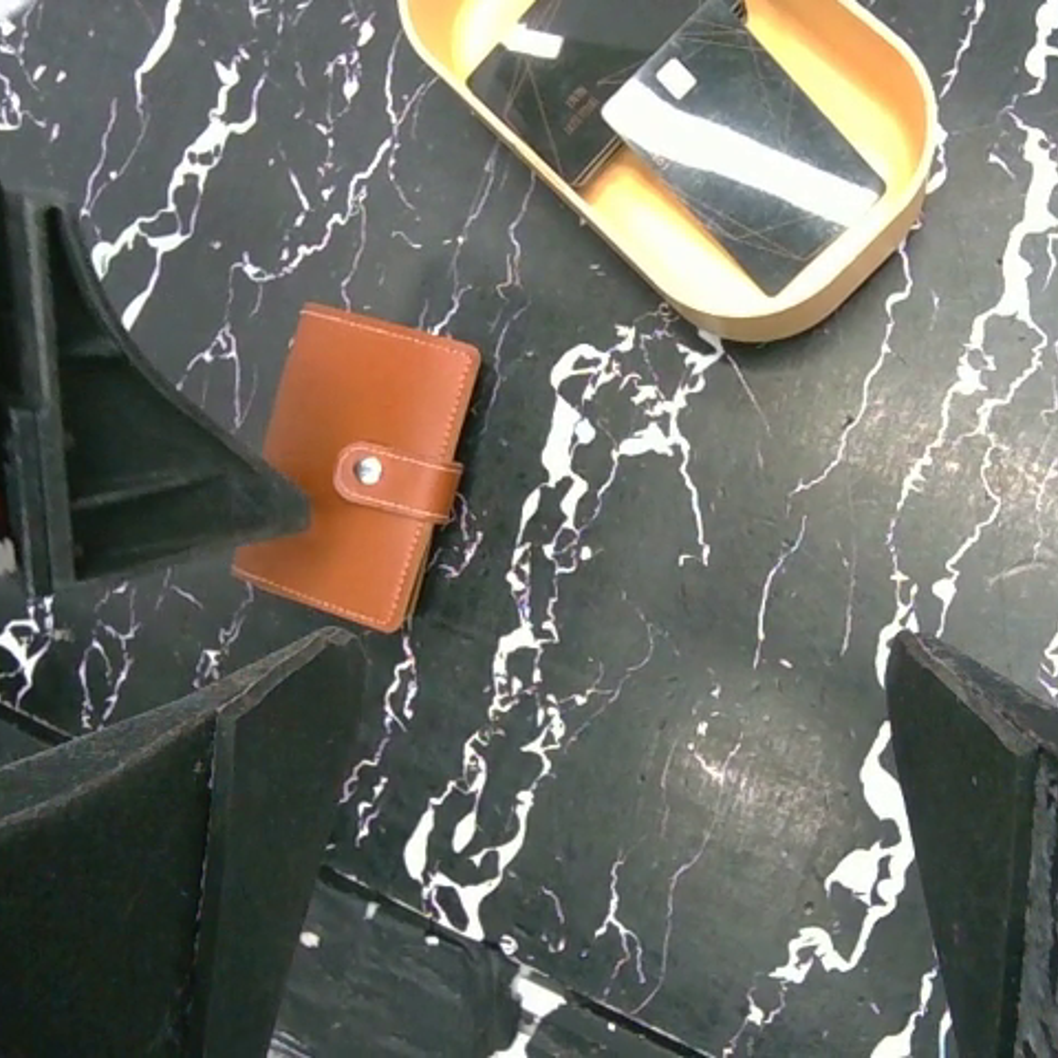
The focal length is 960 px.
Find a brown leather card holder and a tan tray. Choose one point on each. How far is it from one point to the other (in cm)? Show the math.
Brown leather card holder: at (378, 380), depth ≈ 33.9 cm
Tan tray: at (851, 65), depth ≈ 31.0 cm
Difference in the image plane ≈ 19.0 cm
Depth difference = 33.9 − 31.0 = 2.9 cm
Total distance = √(difference in the image plane² + depth difference²) = √(19.0² + 2.9²) = 19.2 cm
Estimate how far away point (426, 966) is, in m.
0.349
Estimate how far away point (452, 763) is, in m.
0.349
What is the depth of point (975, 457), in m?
0.313
